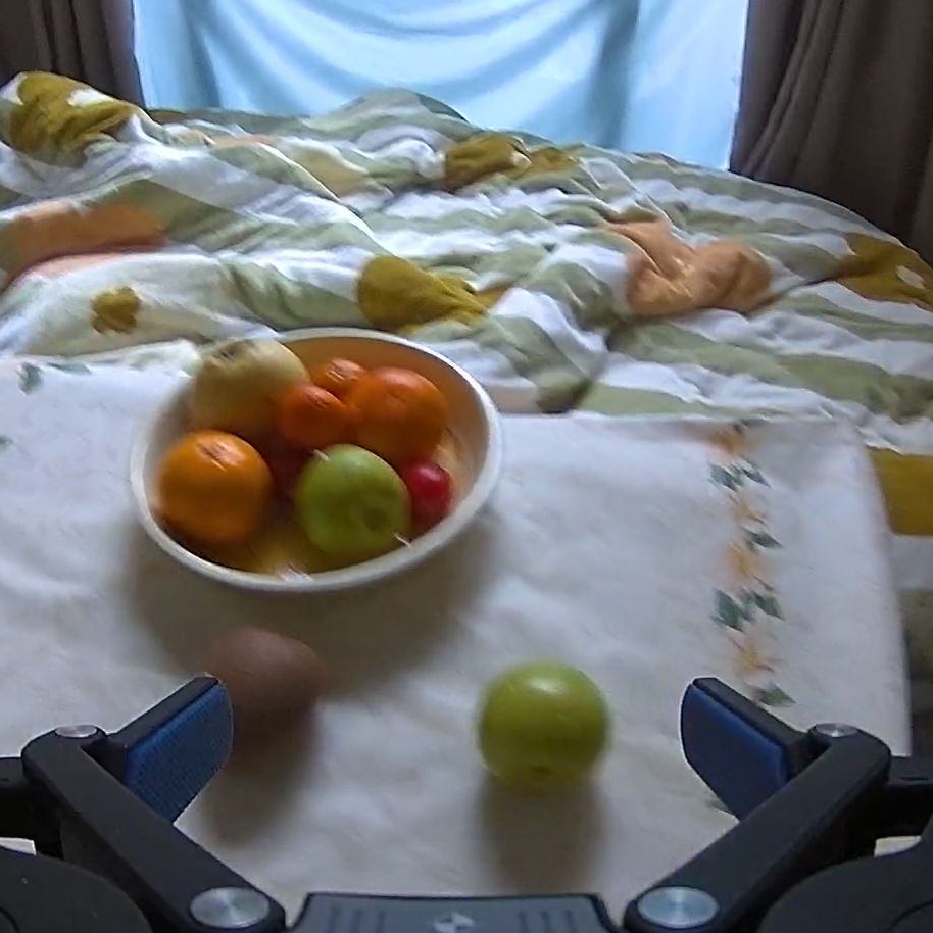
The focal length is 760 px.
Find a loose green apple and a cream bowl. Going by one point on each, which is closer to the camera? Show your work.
Loose green apple: pixel (540, 723), depth ≈ 27.2 cm
Cream bowl: pixel (479, 412), depth ≈ 40.6 cm
Compare the depths: 27.2 < 40.6
Closer: loose green apple
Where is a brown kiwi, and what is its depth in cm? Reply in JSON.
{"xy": [272, 671], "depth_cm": 28.9}
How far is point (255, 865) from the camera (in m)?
0.271
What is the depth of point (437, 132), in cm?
117.1
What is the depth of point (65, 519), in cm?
39.4
